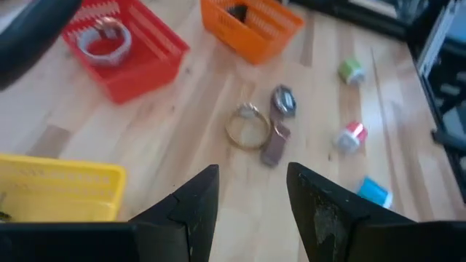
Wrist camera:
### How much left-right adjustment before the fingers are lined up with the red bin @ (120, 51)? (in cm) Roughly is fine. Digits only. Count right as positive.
-16

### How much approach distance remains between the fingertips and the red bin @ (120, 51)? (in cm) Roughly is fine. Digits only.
23

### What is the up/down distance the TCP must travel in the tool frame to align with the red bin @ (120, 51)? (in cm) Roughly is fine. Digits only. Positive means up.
+5

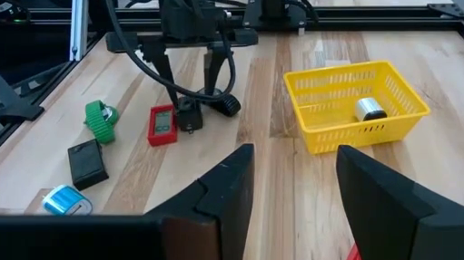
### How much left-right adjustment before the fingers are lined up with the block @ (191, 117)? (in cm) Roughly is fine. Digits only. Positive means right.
-11

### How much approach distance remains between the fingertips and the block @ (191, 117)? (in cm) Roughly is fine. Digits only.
27

